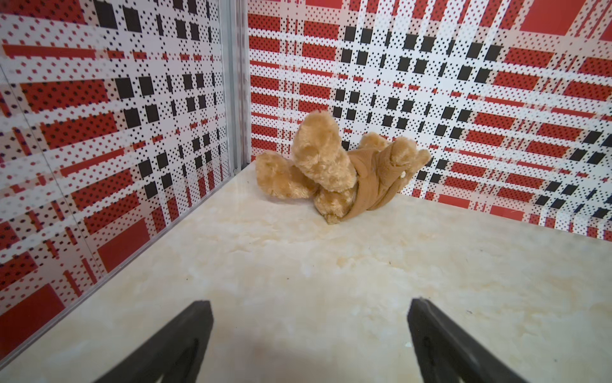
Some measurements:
Operator: Give me the side offset to the brown plush bear, measured from the fingertips.
Robot: Right: 6.3 centimetres
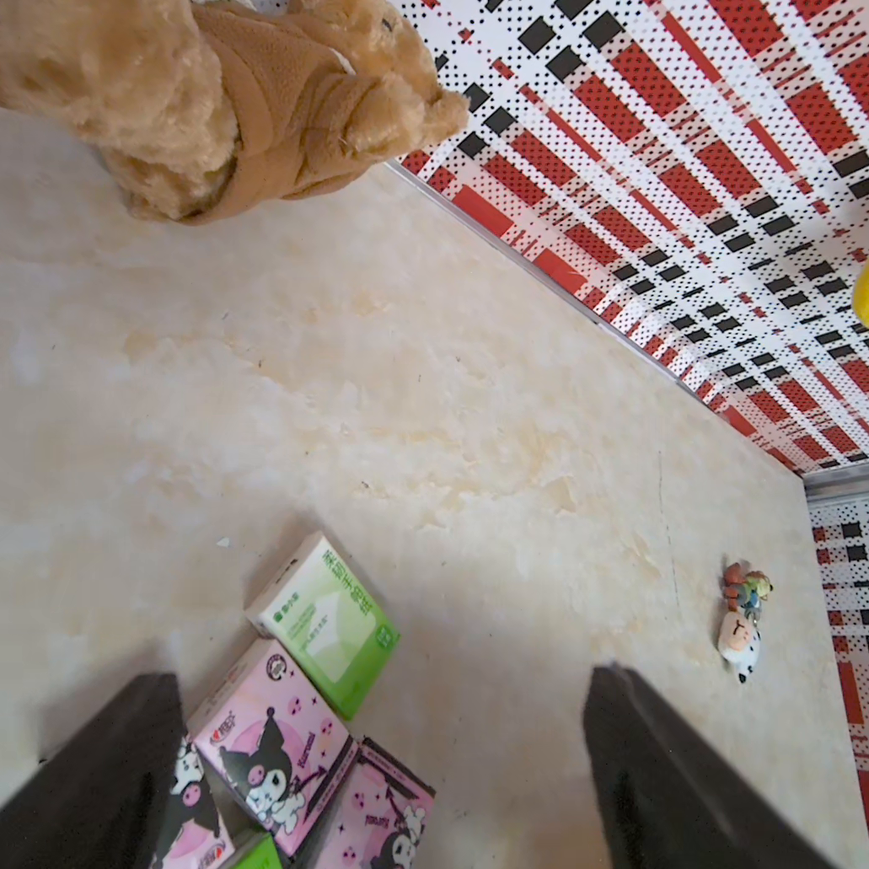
Operator: Give me the side offset to the green-and-white pack seen at (314, 607), measured from the fingertips.
Robot: Left: 3.4 centimetres
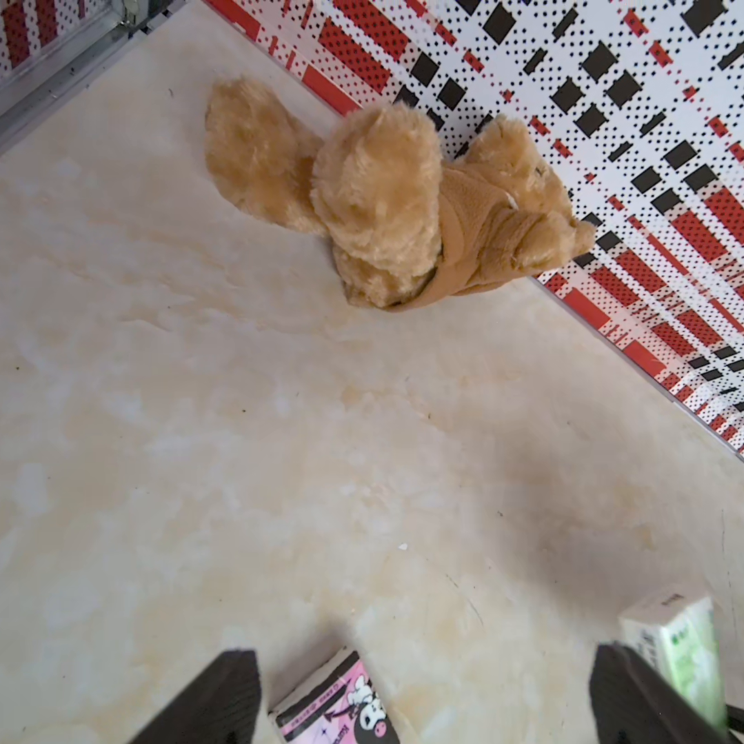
Operator: Give me the side offset to the brown plush bear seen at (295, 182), measured from the fingertips.
Robot: Left: 7.9 centimetres
